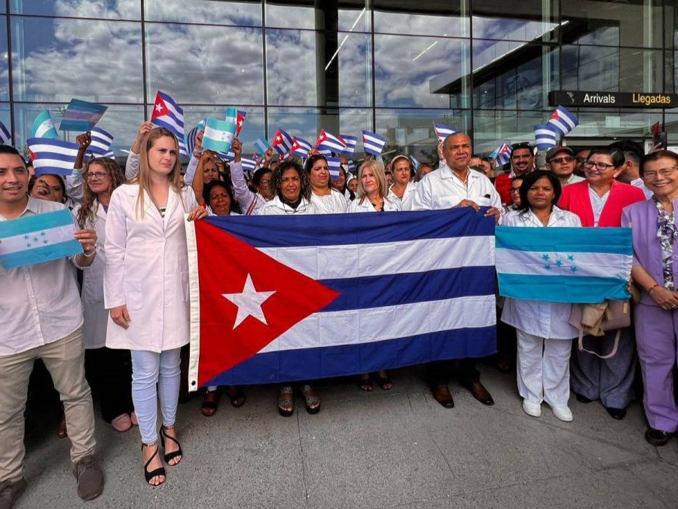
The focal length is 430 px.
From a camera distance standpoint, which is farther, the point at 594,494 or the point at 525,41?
the point at 525,41

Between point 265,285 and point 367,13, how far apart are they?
13.1 metres

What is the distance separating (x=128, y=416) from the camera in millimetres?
3373

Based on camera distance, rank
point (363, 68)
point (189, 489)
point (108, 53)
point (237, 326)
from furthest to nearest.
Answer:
point (363, 68), point (108, 53), point (237, 326), point (189, 489)

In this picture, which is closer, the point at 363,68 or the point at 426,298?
the point at 426,298

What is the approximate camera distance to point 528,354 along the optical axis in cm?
372

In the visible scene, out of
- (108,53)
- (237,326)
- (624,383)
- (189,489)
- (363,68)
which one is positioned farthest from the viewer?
(363,68)

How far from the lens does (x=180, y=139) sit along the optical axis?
3.60 meters

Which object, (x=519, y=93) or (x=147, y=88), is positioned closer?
(x=147, y=88)

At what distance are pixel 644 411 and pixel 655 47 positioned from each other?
18.3 m

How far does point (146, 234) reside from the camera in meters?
2.67

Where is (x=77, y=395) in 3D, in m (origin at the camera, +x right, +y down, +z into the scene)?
(-1.66, 0.89, 2.62)

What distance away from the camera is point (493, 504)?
8.51 ft

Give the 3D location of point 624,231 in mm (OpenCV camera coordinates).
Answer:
(2135, -170, 3389)

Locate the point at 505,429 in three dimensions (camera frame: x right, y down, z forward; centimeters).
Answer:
(126, 134, 339)

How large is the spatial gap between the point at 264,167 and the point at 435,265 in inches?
133

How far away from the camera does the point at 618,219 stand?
3.73m

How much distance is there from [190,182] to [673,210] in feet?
11.9

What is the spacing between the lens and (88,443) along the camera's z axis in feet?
8.85

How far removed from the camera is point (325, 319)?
335 centimetres

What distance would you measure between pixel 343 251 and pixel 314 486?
166cm

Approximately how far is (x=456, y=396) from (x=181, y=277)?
2590 millimetres

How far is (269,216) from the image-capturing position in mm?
3255
